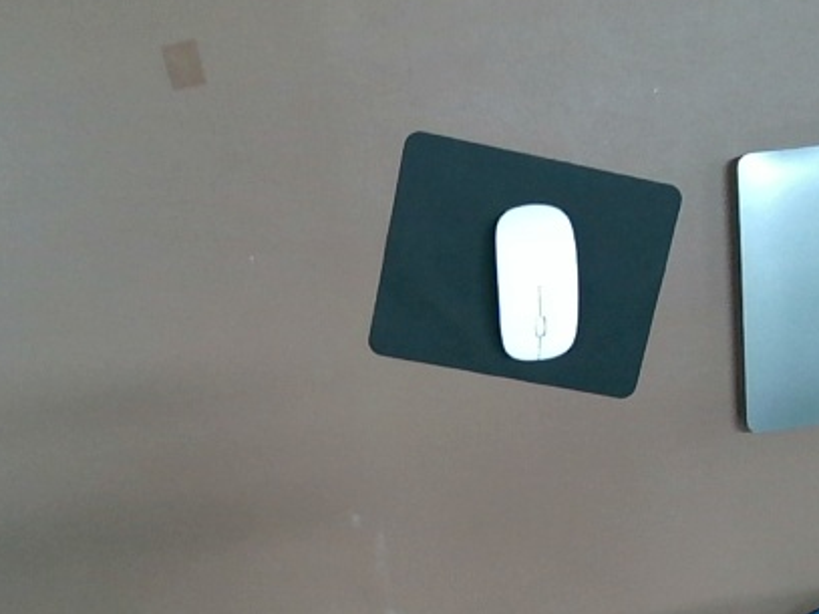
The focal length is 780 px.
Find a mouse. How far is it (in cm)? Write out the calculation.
Location: (536, 284)
Opposite edges: (533, 204), (541, 359)
Apparent size = √((541 - 533)² + (359 - 204)²) = 155 px
True size ≈ 11.2 cm
Distance = focal length · true size / apparent size = 780 · 11.2 / 155 = 56.4 cm
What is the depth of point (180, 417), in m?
0.58
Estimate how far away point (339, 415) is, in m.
0.59
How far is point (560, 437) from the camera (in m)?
0.60
